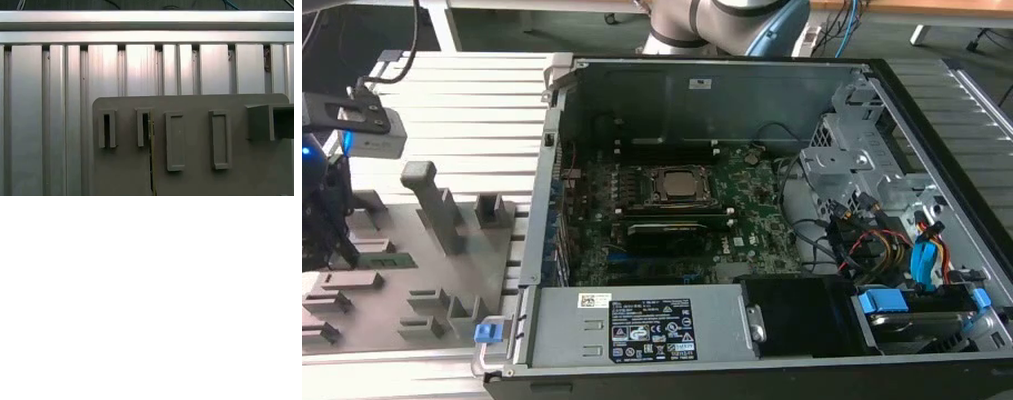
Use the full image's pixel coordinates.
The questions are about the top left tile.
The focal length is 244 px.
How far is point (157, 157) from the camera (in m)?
0.249
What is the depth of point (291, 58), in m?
0.266
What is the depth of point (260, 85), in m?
0.263
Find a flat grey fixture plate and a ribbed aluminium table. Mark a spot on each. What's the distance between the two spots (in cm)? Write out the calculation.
Flat grey fixture plate: at (201, 195), depth ≈ 25.0 cm
Ribbed aluminium table: at (23, 152), depth ≈ 25.1 cm
Offset in the image plane ≈ 18.9 cm
Depth offset = 25.1 − 25.0 = 0.1 cm
Straight-line distance = √(offset in the image plane² + depth offset²) = √(18.9² + 0.1²) = 18.9 cm
